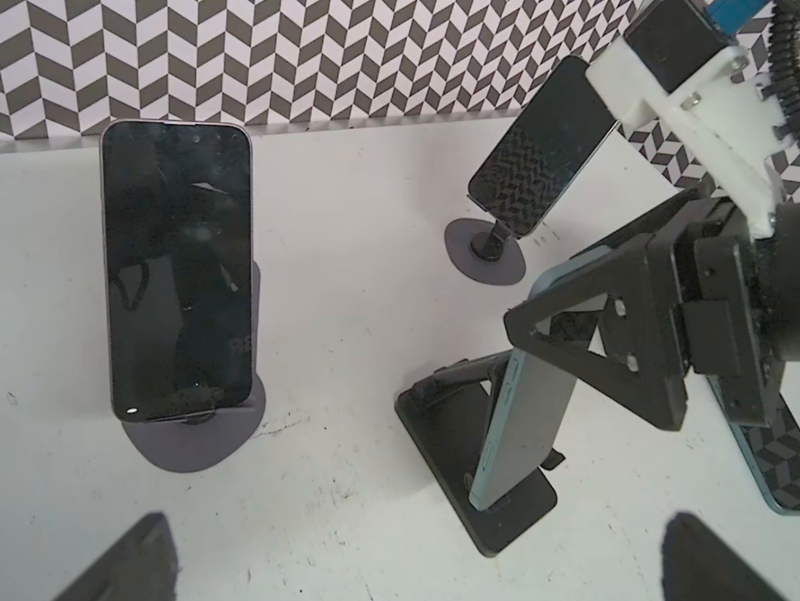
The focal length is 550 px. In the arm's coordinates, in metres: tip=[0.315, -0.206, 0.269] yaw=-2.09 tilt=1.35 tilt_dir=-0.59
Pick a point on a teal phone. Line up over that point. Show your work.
Teal phone: pixel (523, 421)
Spot straight below the gripper: below the picture
Offset right in the picture ≈ 0.110 m
Offset up in the picture ≈ 0.124 m
Picture right, in the arm's axes = (cos(yaw), sin(yaw)) = (cos(-2.09), sin(-2.09)) = (-0.496, -0.868)
Picture up, in the arm's axes = (-sin(yaw), cos(yaw)) = (0.868, -0.496)
Move = offset right × picture right + offset up × picture up = 0.110 × (-0.496, -0.868) + 0.124 × (0.868, -0.496) = (0.053, -0.157) m
Target = tip + move = (0.315, -0.206) + (0.053, -0.157) = (0.368, -0.363) m
Length of the move = √(0.053² + (-0.157)²) = 0.166 m
Lined up before moving (within 0.02 m)? 0.166 ≥ 0.02, so no
